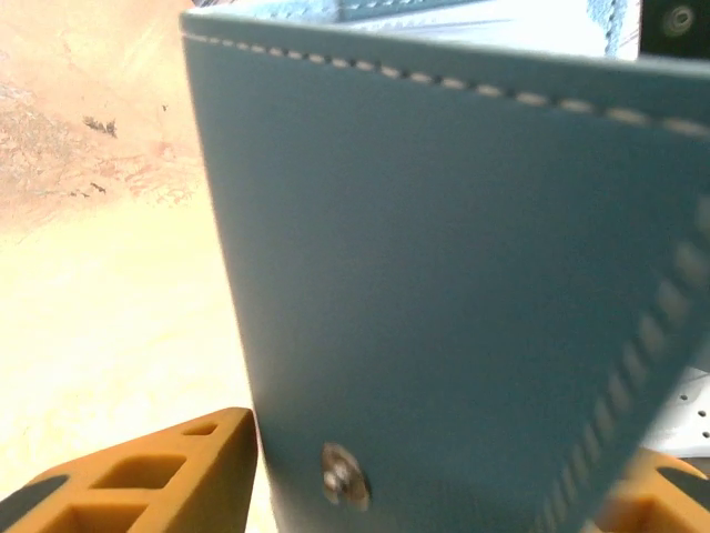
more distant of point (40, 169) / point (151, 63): point (151, 63)
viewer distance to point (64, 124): 14.5 in
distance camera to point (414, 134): 1.8 in
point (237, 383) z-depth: 15.1 in
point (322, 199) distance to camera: 2.2 in
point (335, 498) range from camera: 3.1 in
